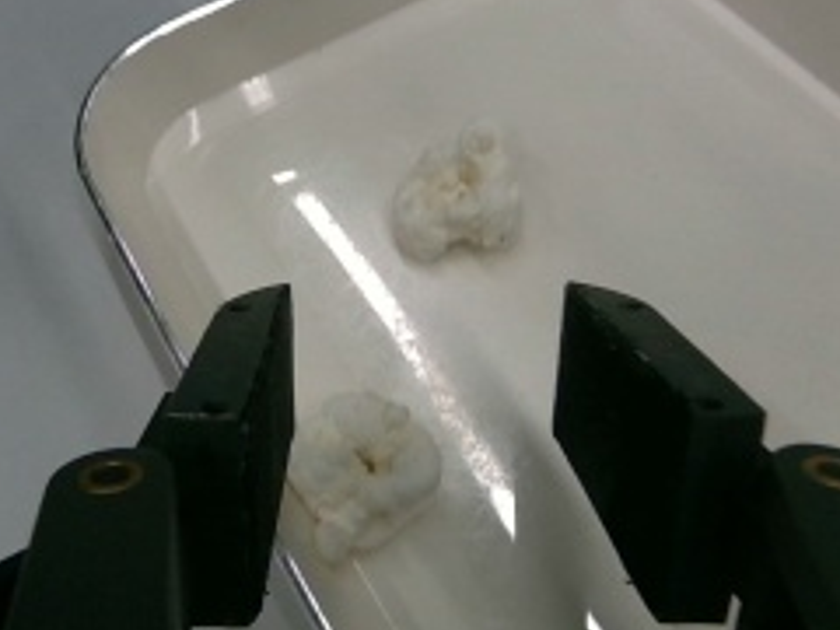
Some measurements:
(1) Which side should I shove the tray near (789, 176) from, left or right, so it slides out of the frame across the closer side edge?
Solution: left
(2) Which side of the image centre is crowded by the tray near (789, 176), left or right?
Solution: right
